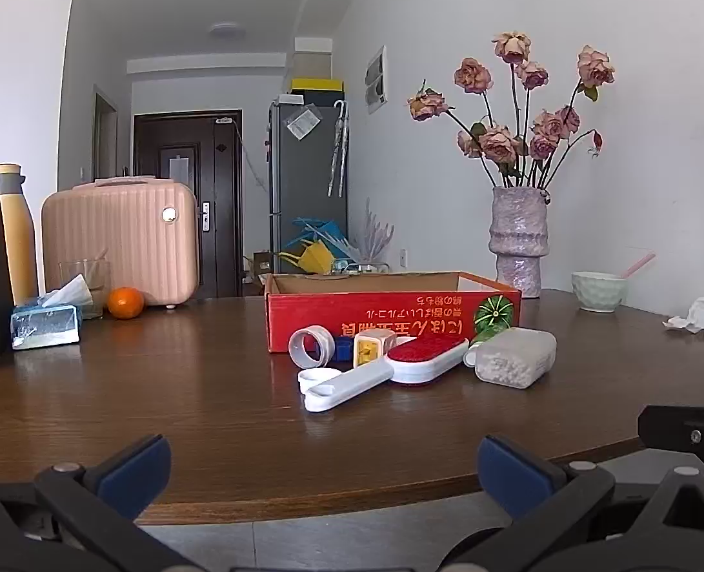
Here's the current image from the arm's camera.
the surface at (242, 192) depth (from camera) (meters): 5.1
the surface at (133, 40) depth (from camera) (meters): 3.8
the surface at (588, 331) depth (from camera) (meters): 0.7
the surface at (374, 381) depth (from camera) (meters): 0.4
